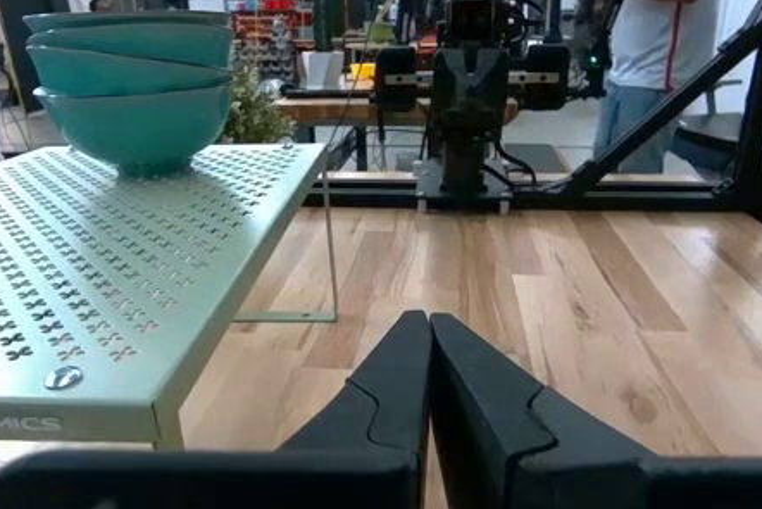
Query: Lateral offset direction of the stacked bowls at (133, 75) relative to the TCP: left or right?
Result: left
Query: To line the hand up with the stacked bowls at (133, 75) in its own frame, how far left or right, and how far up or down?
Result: left: 15.6 cm; up: 3.8 cm
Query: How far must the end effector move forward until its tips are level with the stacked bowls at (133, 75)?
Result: 23.7 cm
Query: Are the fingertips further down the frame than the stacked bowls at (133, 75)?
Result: yes
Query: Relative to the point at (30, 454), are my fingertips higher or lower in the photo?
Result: higher
